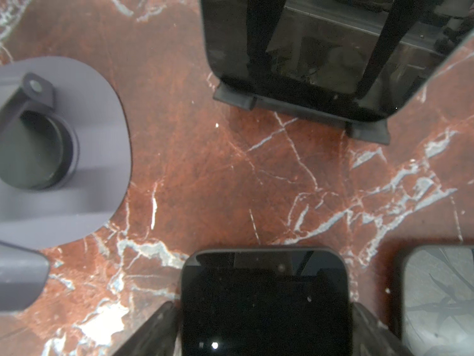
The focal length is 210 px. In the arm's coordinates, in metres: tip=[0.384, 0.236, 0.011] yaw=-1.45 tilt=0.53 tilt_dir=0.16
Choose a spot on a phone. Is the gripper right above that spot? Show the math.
Phone: at (264, 343)
Going straight down, the gripper lands at: (256, 312)
Error right in the image ≈ 0.004 m
Error up in the image ≈ -0.011 m
Image right, in the arm's axes = (cos(yaw), sin(yaw)) = (cos(-1.45), sin(-1.45)) = (0.121, -0.993)
Image up, in the arm's axes = (-sin(yaw), cos(yaw)) = (0.993, 0.121)
Move = error right × image right + error up × image up = 0.004 × (0.121, -0.993) + (-0.011) × (0.993, 0.121) = (-0.010, -0.005) m
Target = tip + move = (0.384, 0.236) + (-0.010, -0.005) = (0.374, 0.231) m
Length of the move = √((-0.010)² + (-0.005)²) = 0.011 m
Lined up (within 0.02 m)? 0.011 < 0.02, so yes
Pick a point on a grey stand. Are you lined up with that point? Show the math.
Grey stand: at (47, 202)
Going straight down, the gripper lands at: (256, 312)
Error right in the image ≈ -0.096 m
Error up in the image ≈ 0.045 m
Image right, in the arm's axes = (cos(yaw), sin(yaw)) = (cos(-1.45), sin(-1.45)) = (0.121, -0.993)
Image up, in the arm's axes = (-sin(yaw), cos(yaw)) = (0.993, 0.121)
Move = error right × image right + error up × image up = -0.096 × (0.121, -0.993) + 0.045 × (0.993, 0.121) = (0.033, 0.101) m
Target = tip + move = (0.384, 0.236) + (0.033, 0.101) = (0.417, 0.337) m
Length of the move = √(0.033² + 0.101²) = 0.106 m
Lined up (within 0.02 m)? 0.106 ≥ 0.02, so no
